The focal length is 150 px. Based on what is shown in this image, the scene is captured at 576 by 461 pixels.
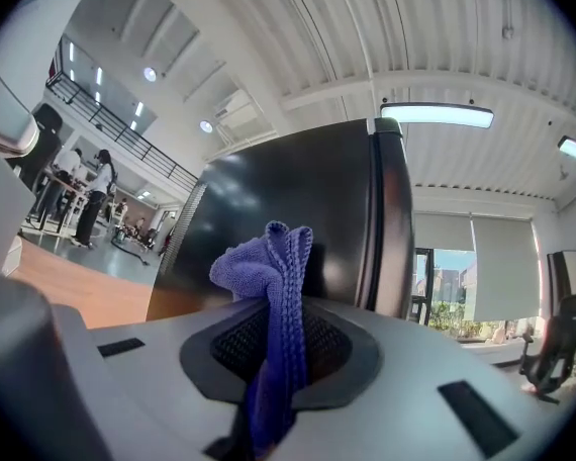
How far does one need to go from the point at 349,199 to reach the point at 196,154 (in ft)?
25.26

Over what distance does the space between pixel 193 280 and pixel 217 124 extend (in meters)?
6.87

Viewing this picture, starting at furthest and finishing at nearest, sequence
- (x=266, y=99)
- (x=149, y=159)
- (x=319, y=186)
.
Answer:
(x=149, y=159) → (x=266, y=99) → (x=319, y=186)

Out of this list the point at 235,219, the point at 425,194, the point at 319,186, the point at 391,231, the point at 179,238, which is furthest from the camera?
the point at 425,194

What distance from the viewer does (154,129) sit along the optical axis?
398.4cm

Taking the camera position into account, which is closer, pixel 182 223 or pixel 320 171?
pixel 320 171

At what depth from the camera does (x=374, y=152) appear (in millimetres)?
133

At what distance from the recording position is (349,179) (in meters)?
0.14

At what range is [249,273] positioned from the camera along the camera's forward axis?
97 mm

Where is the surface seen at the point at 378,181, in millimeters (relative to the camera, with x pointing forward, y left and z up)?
(122, -81, 43)

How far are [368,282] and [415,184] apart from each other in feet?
10.35

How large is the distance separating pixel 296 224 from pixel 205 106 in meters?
7.49

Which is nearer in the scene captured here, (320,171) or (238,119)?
(320,171)

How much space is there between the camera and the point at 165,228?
5391 mm

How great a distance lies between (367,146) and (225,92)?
6539 millimetres

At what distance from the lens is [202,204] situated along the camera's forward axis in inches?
9.77

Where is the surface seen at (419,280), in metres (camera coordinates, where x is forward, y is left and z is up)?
(2.074, -2.222, -0.871)

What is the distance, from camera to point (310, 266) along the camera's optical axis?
124mm

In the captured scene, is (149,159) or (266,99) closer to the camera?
(266,99)

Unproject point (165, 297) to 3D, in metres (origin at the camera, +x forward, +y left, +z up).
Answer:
(0.209, 0.209, -0.118)

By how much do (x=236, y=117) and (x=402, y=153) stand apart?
602.1 cm

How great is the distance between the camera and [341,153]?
15.1cm

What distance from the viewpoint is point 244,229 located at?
17.5cm
